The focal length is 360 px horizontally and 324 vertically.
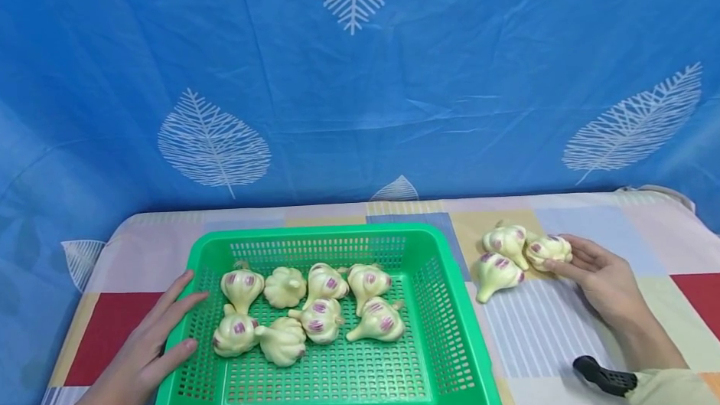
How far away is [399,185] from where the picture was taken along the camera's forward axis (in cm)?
65.8

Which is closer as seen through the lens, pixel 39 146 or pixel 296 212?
pixel 39 146

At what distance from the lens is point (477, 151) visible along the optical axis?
0.604 meters

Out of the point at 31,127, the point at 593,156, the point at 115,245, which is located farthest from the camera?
the point at 593,156

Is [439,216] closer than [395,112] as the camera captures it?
No

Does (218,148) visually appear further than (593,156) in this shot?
No

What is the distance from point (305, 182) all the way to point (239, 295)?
23.4cm

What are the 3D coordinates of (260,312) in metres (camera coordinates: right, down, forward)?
(-0.146, 0.180, 0.520)

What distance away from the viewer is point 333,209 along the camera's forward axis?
2.132 ft

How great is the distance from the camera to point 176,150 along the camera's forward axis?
1.653ft

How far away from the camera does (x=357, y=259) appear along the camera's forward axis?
1.871 feet

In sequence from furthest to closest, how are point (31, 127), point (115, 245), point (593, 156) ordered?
point (593, 156), point (115, 245), point (31, 127)

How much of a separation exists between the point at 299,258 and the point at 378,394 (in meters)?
0.220

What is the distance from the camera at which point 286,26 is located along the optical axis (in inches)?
14.27

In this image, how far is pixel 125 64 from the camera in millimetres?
368

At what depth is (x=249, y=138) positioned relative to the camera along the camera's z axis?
1.641ft

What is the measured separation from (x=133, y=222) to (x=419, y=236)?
0.497m

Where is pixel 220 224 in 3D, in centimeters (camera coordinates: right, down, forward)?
(-24.4, 4.4, 60.4)

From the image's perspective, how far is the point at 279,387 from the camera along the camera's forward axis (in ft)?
1.518

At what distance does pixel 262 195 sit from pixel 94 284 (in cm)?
31.4

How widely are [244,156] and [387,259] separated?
28.6 centimetres

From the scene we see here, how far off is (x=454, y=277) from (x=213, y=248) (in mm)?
318

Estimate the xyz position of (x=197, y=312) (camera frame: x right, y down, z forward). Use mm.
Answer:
(-204, 155, 436)
